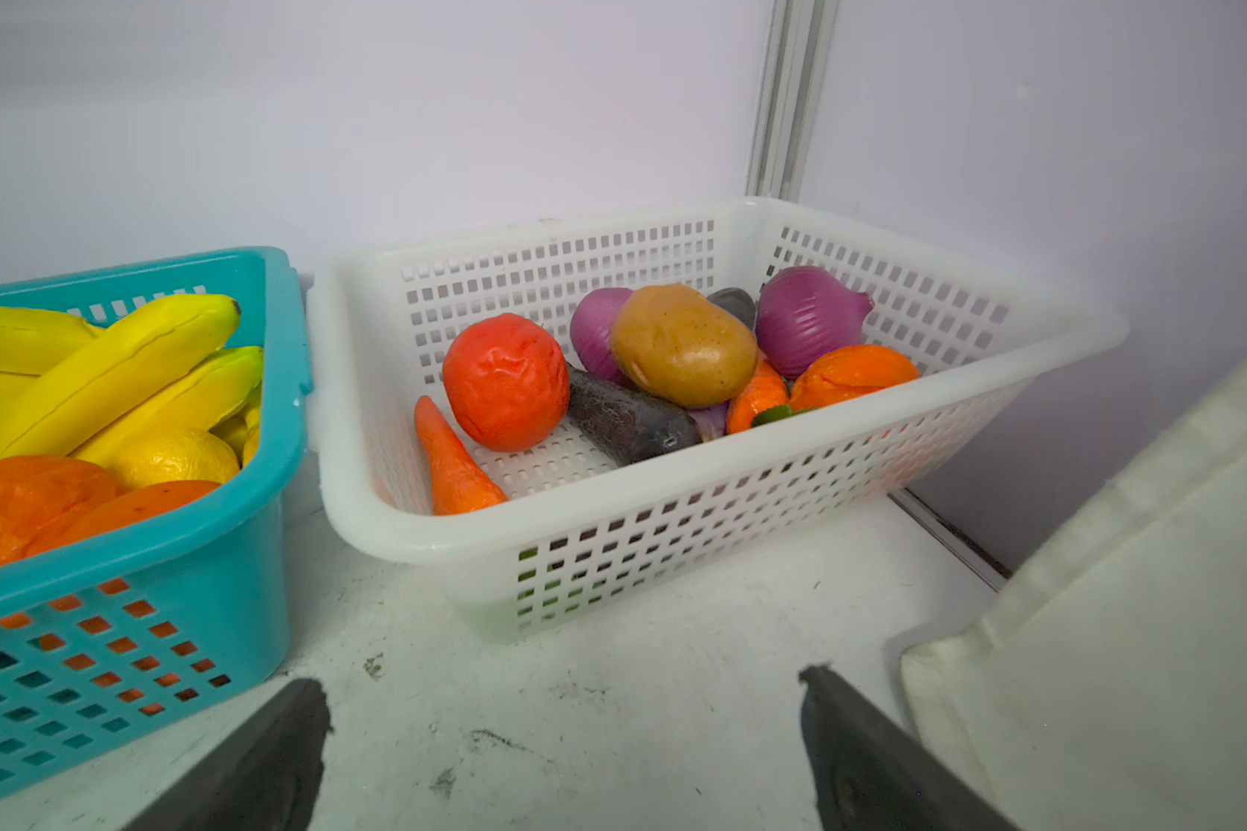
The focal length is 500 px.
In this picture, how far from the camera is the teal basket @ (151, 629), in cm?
The depth is 15.2 centimetres.
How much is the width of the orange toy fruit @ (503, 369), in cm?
Around 6.8 centimetres, I'd say.
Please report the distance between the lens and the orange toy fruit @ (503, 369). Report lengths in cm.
The depth is 26.9 centimetres.
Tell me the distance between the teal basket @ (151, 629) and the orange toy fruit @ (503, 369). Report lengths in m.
Estimated: 0.172 metres.
